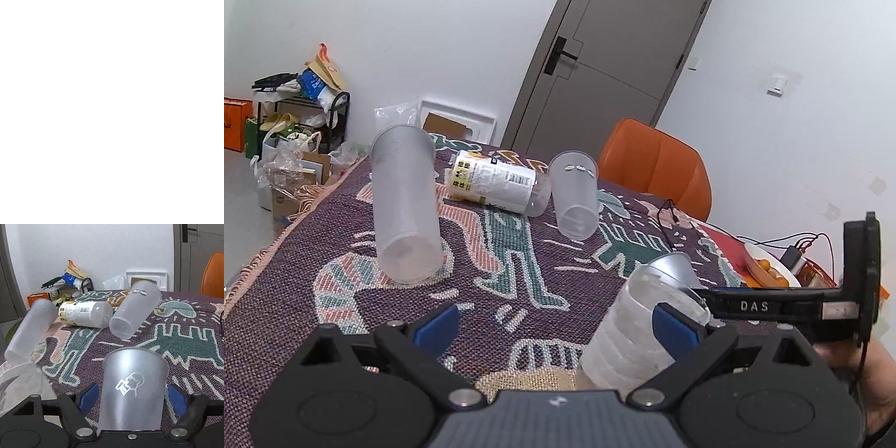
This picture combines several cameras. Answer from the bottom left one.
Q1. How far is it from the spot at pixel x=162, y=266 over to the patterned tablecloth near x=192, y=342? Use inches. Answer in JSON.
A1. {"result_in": 59.6}

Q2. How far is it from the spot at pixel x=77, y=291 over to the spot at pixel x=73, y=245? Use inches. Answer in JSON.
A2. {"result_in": 24.0}

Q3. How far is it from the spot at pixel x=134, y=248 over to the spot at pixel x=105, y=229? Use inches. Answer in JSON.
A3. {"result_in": 16.1}

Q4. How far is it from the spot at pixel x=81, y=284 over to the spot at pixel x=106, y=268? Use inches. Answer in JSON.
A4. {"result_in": 13.6}

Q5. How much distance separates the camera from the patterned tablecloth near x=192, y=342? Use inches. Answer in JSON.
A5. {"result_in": 11.3}

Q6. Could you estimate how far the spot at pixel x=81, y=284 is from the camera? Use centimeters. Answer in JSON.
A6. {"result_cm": 179.4}

